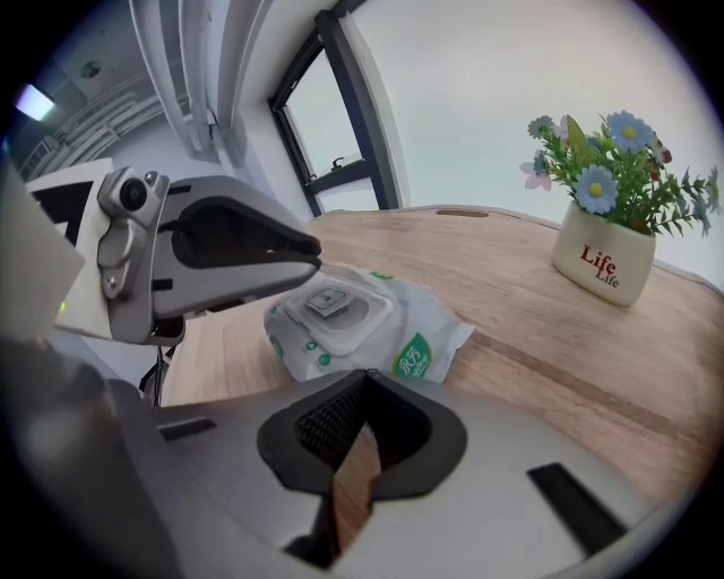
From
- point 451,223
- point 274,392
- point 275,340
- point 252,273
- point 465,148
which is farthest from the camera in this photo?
point 465,148

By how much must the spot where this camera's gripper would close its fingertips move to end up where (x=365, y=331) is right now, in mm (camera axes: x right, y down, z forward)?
(6, -21, 15)

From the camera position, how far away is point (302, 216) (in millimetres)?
1467

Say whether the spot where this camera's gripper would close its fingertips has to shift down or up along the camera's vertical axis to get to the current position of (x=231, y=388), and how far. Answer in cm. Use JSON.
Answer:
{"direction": "down", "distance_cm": 6.7}

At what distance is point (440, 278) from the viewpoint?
19.9 centimetres

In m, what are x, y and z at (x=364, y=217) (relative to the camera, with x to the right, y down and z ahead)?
(-0.007, -0.221, 0.520)

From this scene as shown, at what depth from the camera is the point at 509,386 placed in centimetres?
8.9

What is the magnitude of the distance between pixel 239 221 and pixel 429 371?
0.158 metres

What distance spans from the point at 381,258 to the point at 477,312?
17.4 centimetres

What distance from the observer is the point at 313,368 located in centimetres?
11.7

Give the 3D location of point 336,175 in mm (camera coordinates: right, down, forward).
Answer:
(-211, -767, 1046)

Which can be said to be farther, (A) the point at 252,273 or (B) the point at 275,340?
(B) the point at 275,340

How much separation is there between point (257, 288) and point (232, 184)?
0.077 meters

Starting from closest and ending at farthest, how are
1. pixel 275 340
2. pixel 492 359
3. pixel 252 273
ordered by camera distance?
pixel 252 273
pixel 492 359
pixel 275 340

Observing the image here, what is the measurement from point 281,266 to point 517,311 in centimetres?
19.8

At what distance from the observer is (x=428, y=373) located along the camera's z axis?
9.7 cm

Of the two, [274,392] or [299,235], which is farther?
[299,235]

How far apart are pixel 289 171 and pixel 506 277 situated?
1.680 metres

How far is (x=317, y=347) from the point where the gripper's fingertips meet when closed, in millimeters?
34

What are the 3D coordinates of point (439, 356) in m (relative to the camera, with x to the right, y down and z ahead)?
(0.047, 0.045, 0.102)

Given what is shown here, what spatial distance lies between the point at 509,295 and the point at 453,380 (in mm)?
108

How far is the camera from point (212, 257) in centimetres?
7.4

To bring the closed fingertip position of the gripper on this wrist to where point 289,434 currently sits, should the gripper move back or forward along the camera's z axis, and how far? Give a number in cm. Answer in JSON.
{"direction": "back", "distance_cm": 6.8}

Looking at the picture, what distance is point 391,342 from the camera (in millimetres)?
111

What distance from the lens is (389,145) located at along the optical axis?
691 millimetres

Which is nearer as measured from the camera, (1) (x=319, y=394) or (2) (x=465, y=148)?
(1) (x=319, y=394)

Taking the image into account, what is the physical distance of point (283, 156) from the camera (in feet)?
3.795
